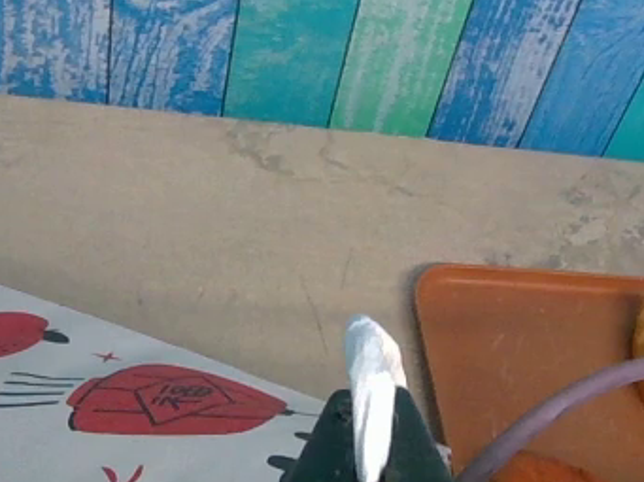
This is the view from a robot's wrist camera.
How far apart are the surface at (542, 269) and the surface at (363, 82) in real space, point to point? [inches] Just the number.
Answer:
8.7
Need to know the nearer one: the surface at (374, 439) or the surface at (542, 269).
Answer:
surface at (374, 439)
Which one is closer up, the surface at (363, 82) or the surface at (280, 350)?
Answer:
surface at (280, 350)
